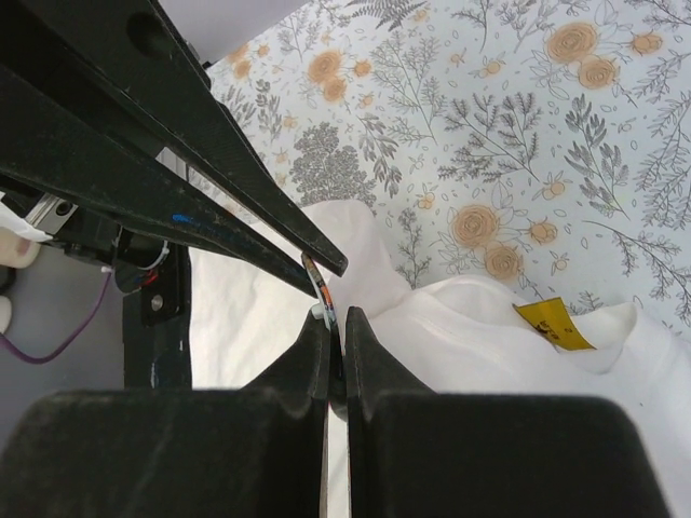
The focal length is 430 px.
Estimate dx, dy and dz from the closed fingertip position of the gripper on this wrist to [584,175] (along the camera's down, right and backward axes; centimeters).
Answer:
(-8.9, 19.1, -18.5)

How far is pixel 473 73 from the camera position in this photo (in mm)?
405

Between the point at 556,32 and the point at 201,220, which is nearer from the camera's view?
the point at 201,220

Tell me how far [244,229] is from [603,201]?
0.309m

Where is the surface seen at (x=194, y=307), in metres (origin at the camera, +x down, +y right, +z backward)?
(0.052, -0.180, -0.505)

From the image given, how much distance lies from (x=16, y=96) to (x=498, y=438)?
0.330ft

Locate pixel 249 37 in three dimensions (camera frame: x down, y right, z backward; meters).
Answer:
(-0.321, -0.136, -0.596)

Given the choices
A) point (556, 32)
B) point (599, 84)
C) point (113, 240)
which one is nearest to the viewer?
point (599, 84)

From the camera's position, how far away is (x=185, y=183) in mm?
106

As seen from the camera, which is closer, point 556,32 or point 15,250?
point 556,32

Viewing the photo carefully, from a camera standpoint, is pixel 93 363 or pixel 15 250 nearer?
pixel 93 363

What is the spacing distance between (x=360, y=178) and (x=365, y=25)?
197mm

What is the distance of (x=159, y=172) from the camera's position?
0.331ft

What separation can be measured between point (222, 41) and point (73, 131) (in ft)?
2.084

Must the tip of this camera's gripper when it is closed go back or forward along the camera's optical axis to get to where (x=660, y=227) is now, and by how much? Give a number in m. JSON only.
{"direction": "forward", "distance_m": 0.151}

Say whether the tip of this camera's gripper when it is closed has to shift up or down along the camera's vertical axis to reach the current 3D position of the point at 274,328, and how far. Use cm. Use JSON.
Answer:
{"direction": "down", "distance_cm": 4.8}

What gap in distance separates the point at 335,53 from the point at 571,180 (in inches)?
12.30

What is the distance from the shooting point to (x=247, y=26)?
60.5cm

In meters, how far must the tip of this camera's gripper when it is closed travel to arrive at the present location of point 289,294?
0.297

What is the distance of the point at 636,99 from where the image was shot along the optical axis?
32.9 cm

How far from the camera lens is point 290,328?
43.0cm

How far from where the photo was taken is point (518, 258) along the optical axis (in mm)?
342

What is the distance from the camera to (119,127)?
4.07 inches

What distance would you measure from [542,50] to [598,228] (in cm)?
17.5

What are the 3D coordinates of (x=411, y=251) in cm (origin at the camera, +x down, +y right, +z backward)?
(-1.1, 6.0, -38.8)

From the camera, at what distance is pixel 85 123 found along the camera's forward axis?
0.300 ft

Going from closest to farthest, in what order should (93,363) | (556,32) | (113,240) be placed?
1. (556,32)
2. (113,240)
3. (93,363)
